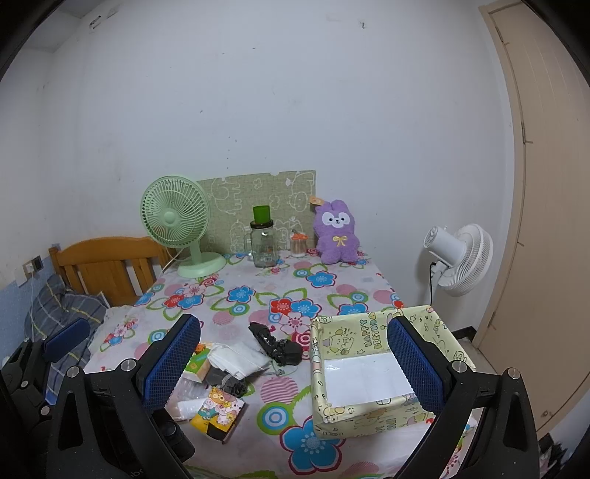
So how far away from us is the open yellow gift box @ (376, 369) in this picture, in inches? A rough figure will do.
Approximately 12 inches.

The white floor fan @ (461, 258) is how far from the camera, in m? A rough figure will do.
Approximately 0.65 meters.

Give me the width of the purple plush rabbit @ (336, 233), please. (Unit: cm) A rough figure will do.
Approximately 12 centimeters.

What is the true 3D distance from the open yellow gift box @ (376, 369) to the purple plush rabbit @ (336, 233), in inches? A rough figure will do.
Approximately 18 inches.

